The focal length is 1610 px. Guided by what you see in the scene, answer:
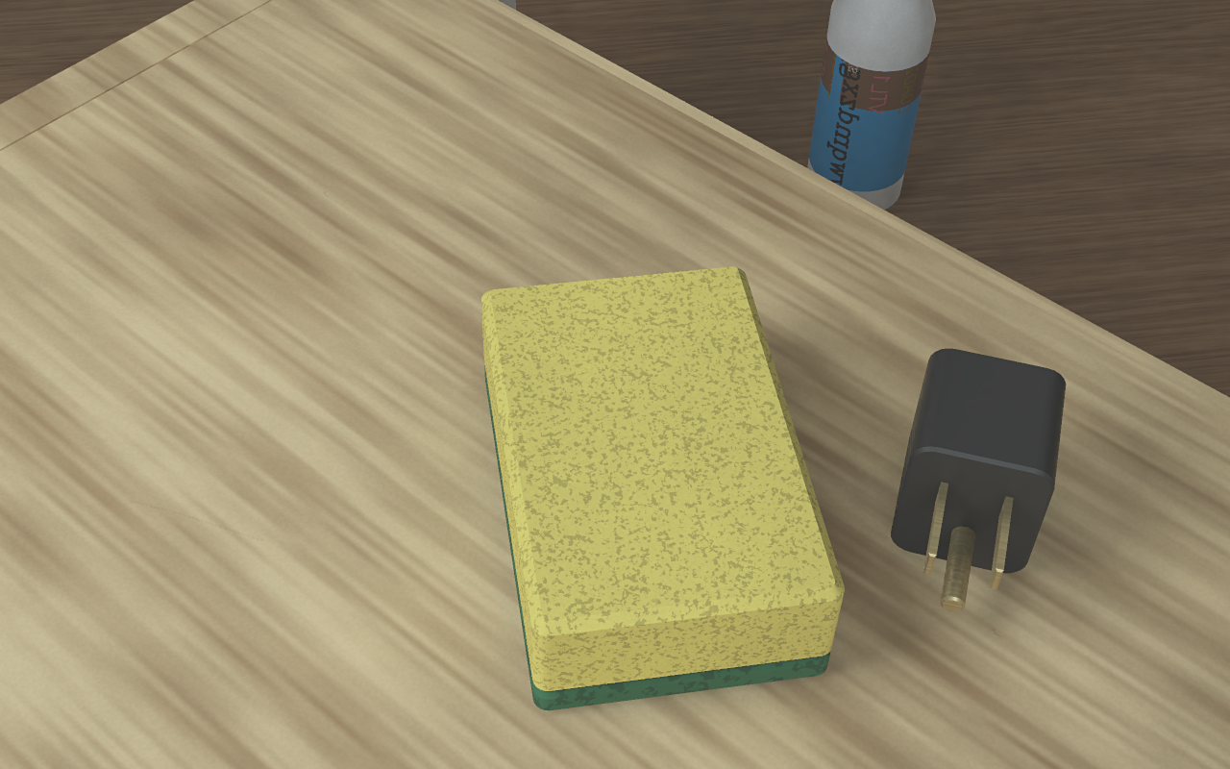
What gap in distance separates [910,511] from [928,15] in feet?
1.45

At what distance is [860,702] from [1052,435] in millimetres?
64

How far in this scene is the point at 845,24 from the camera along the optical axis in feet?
2.36

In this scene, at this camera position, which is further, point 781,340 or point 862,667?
point 781,340

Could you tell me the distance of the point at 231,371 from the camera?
366mm

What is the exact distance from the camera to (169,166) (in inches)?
16.26

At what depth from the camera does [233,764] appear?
0.30 meters

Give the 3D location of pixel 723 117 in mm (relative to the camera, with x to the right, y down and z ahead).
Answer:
(56, -138, 835)

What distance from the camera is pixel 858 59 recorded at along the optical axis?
2.370ft

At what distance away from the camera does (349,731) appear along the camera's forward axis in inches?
11.99

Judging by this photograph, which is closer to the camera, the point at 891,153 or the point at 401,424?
the point at 401,424

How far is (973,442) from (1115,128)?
578 mm

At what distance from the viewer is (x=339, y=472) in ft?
1.14

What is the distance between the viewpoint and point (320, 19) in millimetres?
458

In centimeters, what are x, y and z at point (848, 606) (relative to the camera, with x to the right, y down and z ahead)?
(4.8, 4.5, 32.7)

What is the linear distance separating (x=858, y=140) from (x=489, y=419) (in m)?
0.44

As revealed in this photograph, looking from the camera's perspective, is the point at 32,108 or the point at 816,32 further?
the point at 816,32
